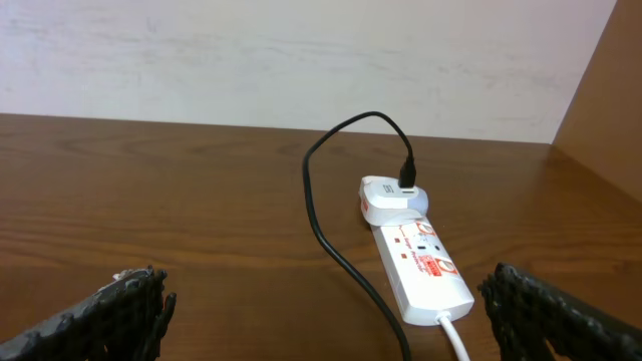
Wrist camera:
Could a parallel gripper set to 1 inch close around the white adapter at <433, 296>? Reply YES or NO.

NO

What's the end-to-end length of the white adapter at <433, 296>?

It comes to about 15.5 centimetres.

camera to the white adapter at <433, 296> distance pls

Roughly 27.4 centimetres from the viewpoint.

